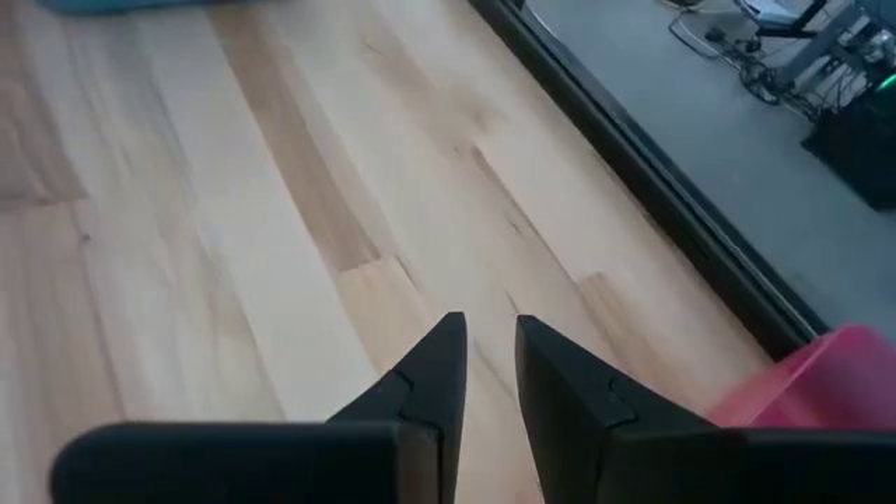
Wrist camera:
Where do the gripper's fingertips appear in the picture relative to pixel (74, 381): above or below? above
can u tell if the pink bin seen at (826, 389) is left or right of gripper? right
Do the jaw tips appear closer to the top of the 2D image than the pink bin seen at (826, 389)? yes
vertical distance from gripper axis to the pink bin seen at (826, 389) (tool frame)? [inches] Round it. 3 in down
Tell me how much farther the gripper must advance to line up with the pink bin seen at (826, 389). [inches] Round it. 3 in
